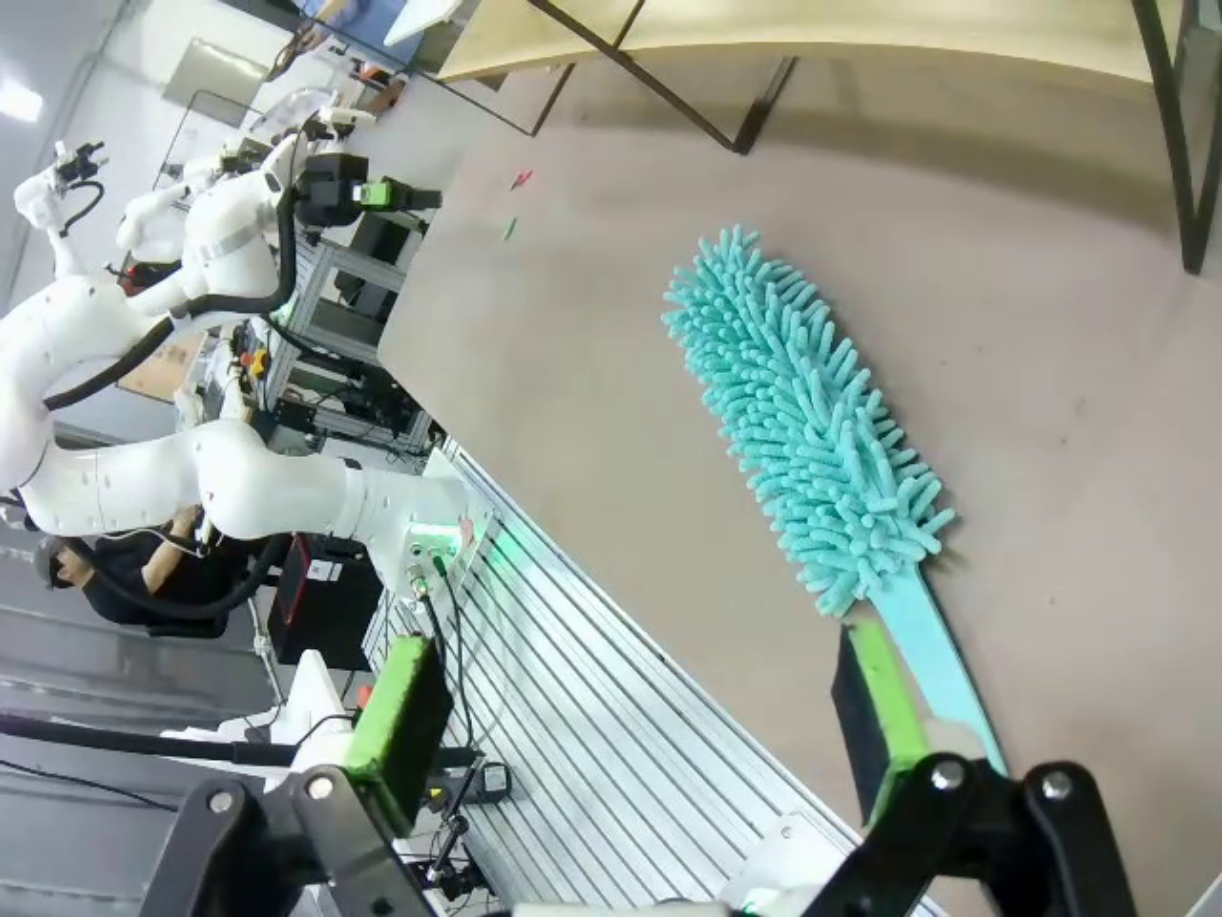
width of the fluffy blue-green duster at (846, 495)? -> About 107 mm
